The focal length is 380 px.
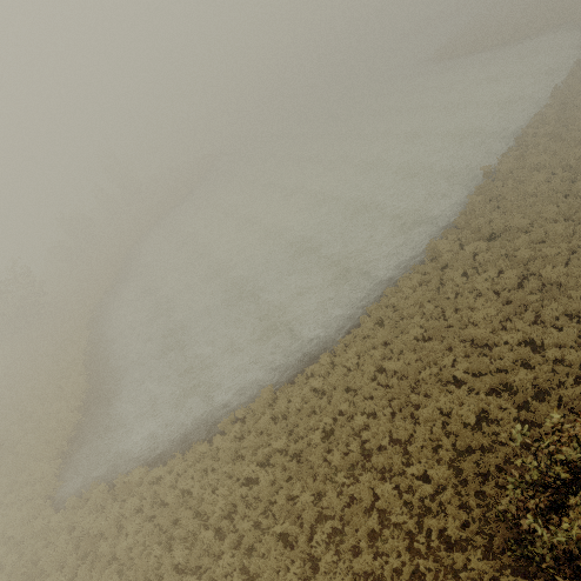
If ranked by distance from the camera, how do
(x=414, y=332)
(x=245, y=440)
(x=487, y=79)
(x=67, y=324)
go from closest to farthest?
(x=245, y=440) < (x=414, y=332) < (x=67, y=324) < (x=487, y=79)

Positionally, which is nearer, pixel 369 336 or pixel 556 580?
pixel 556 580

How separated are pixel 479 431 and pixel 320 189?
26.4 m

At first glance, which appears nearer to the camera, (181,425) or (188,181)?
(181,425)

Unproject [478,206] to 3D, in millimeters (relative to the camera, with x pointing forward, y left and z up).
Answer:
(19244, -9614, 4262)

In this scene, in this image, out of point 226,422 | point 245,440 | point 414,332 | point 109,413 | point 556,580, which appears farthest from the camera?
point 109,413

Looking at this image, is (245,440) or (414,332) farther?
(414,332)

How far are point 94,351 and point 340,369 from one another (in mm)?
19876

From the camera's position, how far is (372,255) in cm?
2142

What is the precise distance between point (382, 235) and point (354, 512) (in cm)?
1615

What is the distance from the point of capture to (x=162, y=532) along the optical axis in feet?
42.6

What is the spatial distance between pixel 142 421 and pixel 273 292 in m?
10.0

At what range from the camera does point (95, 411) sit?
824 inches

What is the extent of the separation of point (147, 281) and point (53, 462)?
17.5 m

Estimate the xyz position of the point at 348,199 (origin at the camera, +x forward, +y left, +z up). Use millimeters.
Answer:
(29080, -4472, 6871)

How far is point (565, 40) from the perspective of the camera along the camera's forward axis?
34.6 meters

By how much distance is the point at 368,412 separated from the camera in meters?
13.1

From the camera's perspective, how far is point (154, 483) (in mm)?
14893

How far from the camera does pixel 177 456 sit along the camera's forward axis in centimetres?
1484
